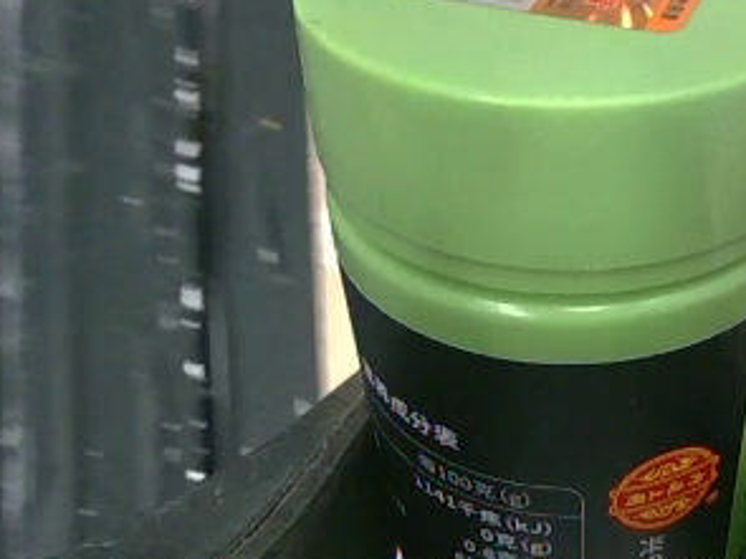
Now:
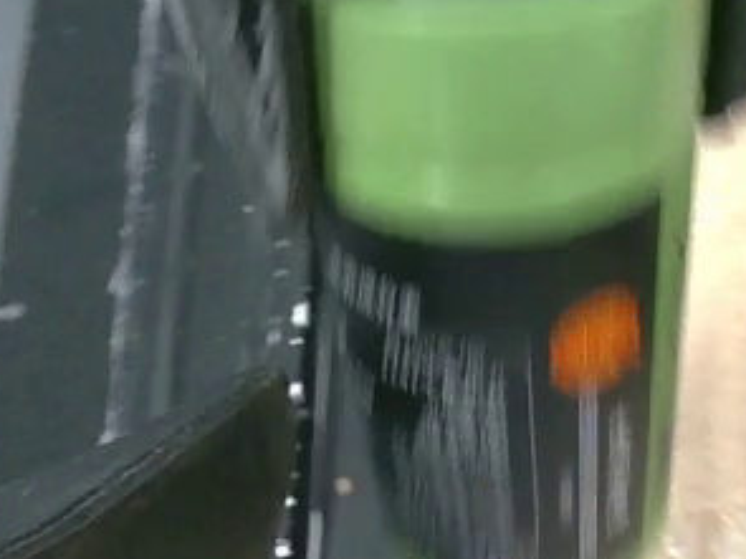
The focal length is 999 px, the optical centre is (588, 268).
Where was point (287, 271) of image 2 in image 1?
[176, 259]
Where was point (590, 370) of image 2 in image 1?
moved
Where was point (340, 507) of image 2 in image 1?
hidden
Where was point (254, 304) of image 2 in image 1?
[144, 292]
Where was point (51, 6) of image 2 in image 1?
out of view
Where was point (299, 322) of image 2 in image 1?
[193, 306]
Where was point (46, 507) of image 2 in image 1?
on the gripper
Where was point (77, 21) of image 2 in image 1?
out of view
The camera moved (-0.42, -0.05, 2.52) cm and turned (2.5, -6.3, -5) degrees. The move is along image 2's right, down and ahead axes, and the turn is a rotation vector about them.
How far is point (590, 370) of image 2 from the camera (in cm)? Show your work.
In image 1: it moved, so can't triangulate
Depth ≈ 12.1 cm
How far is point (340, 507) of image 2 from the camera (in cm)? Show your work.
In image 1: hidden, so can't triangulate
Depth ≈ 30.4 cm
